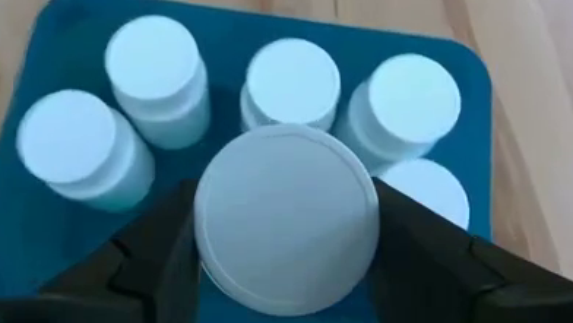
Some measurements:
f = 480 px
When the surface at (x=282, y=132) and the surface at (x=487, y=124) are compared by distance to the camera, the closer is the surface at (x=282, y=132).
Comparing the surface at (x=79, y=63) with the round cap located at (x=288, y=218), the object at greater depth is the surface at (x=79, y=63).
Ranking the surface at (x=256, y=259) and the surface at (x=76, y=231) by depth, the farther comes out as the surface at (x=76, y=231).
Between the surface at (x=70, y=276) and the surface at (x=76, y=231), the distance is 18.0 centimeters.
